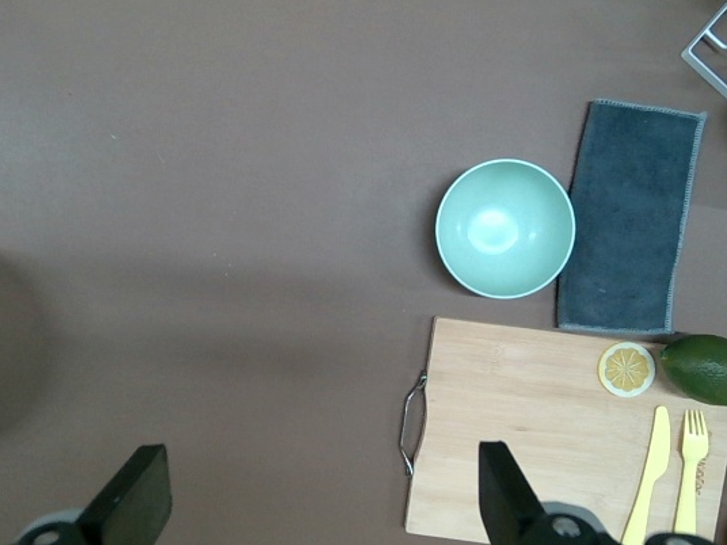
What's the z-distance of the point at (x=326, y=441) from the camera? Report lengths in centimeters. 56.9
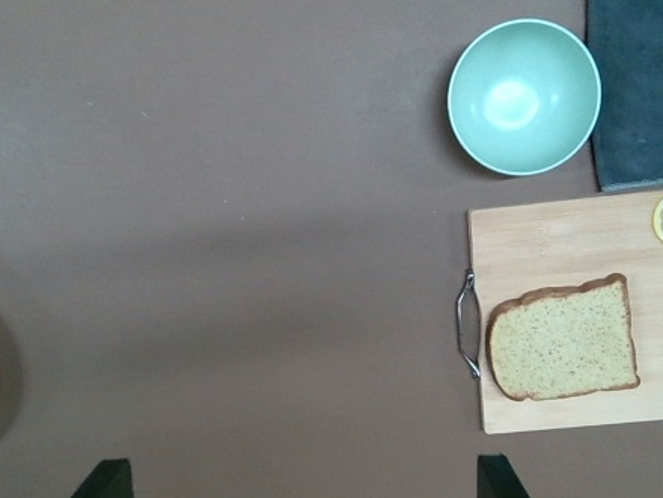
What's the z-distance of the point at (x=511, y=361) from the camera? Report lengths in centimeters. 58.7
